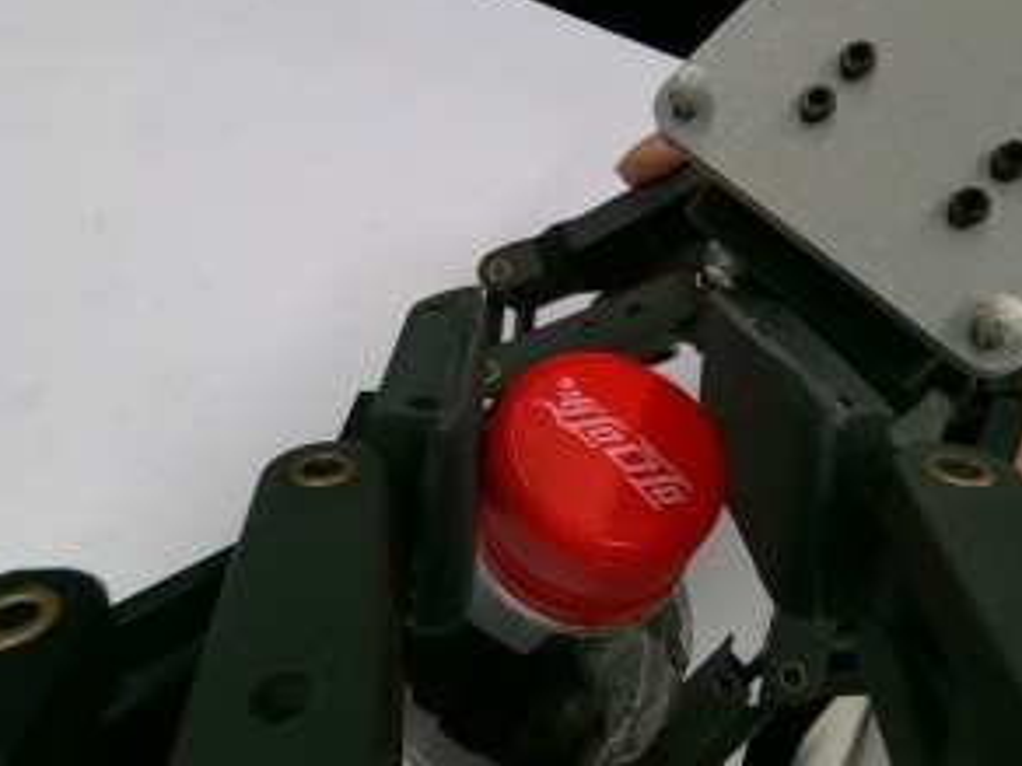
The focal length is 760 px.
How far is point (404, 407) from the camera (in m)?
0.081
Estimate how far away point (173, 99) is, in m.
0.379
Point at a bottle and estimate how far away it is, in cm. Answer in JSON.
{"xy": [575, 417], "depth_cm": 9.6}
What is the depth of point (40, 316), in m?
0.294
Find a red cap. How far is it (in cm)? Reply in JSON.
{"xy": [600, 466], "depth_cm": 9.2}
